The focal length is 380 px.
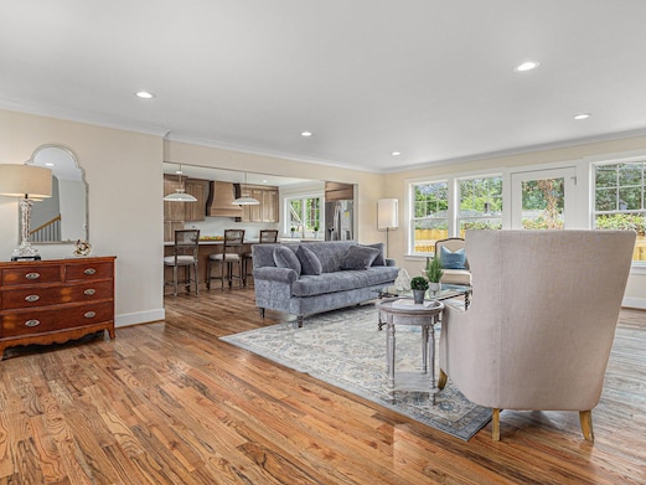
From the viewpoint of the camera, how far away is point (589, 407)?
1922 millimetres

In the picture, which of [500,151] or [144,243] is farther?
[500,151]

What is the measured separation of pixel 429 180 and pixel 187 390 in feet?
19.0

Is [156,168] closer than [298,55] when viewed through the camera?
No

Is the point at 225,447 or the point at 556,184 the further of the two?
the point at 556,184

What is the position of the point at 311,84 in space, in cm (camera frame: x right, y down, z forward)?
(-9, -136, 326)

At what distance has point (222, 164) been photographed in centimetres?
544

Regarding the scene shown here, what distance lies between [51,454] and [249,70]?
8.92ft

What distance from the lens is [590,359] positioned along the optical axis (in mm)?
1858

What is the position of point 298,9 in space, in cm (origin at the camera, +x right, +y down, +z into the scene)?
(-14, -132, 213)

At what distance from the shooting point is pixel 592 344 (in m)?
1.84

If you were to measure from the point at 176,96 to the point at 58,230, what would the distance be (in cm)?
194

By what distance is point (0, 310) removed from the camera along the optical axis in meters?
3.32

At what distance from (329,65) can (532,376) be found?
2.45 metres

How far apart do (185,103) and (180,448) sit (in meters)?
3.08

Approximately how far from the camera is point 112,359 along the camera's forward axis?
332cm

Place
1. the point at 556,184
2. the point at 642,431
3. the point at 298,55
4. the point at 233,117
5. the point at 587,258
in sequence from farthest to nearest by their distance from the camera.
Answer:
the point at 556,184 > the point at 233,117 > the point at 298,55 > the point at 642,431 > the point at 587,258

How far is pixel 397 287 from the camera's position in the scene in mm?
3205

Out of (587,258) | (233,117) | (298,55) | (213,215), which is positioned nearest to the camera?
(587,258)

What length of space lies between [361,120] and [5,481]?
407 centimetres

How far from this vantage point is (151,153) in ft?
15.2

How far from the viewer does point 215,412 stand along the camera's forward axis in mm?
2315

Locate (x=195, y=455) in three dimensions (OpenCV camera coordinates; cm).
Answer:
(-62, 104, 188)
